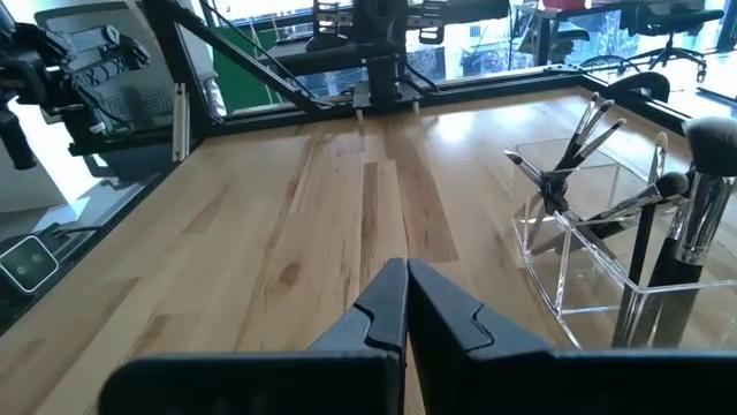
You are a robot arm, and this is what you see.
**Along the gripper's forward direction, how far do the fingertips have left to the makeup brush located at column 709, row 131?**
7.9 centimetres

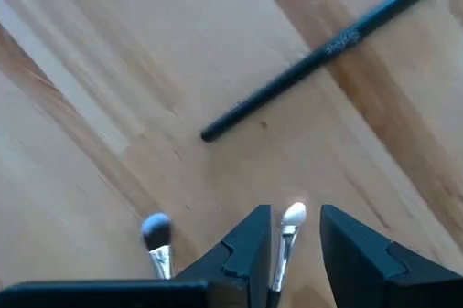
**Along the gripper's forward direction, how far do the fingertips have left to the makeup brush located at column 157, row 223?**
1.5 centimetres

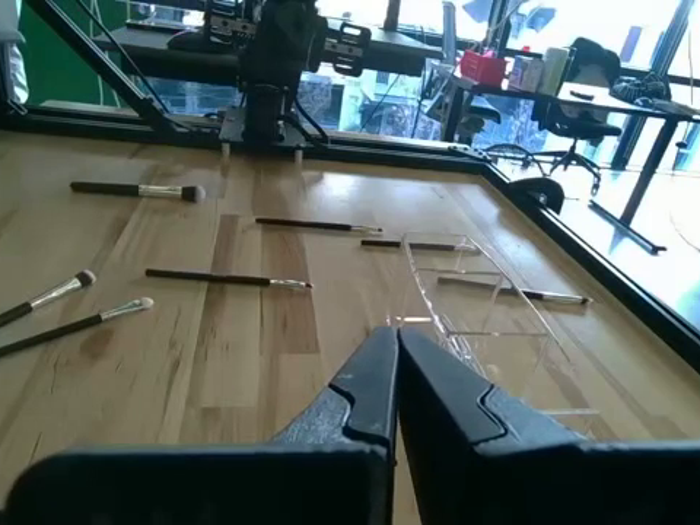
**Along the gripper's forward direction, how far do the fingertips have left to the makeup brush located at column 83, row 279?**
25.1 centimetres

